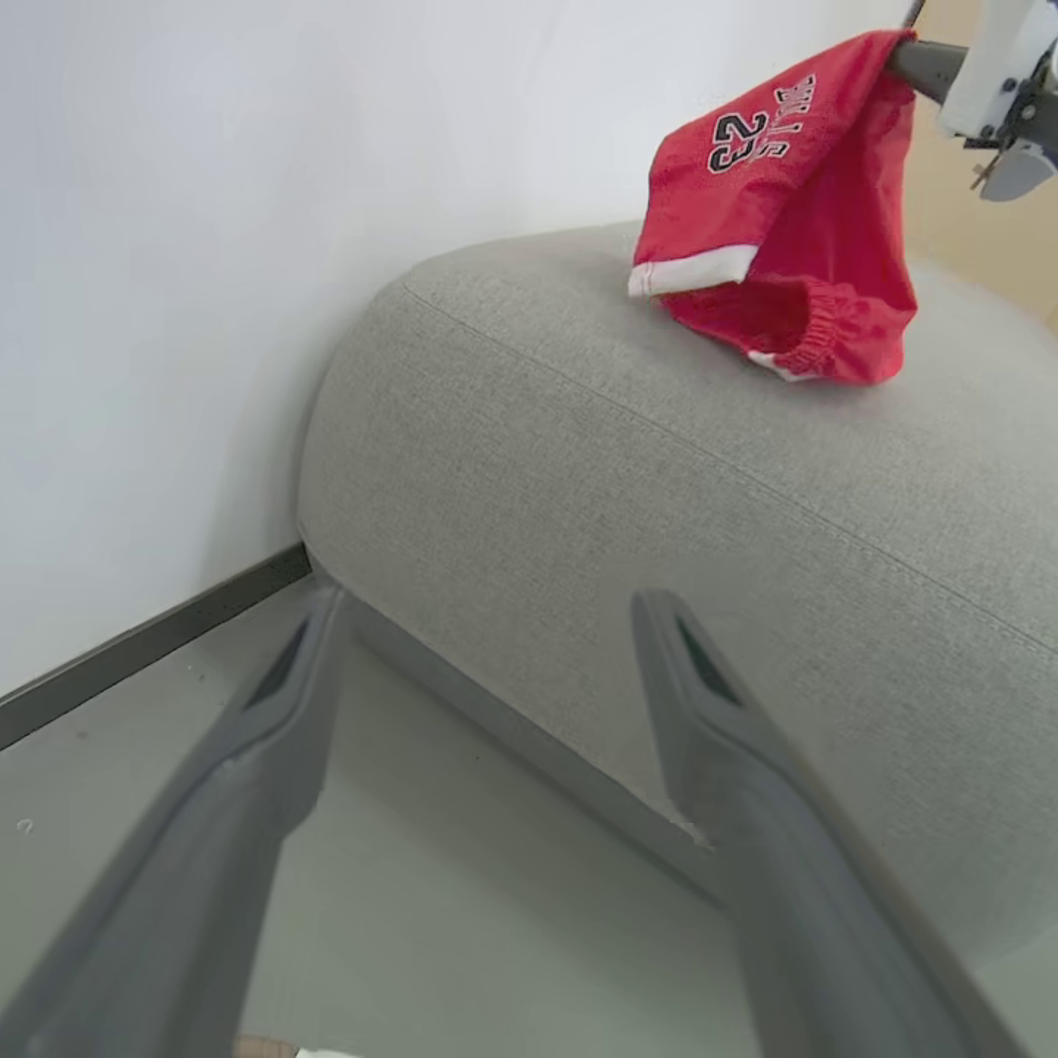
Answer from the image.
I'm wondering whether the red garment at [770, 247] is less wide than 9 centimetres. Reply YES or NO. NO
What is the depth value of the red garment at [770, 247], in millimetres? 416 millimetres from the camera.
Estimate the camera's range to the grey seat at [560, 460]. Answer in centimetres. 42.0 centimetres or so.
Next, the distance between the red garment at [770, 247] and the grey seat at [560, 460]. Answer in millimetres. I get 174 millimetres.
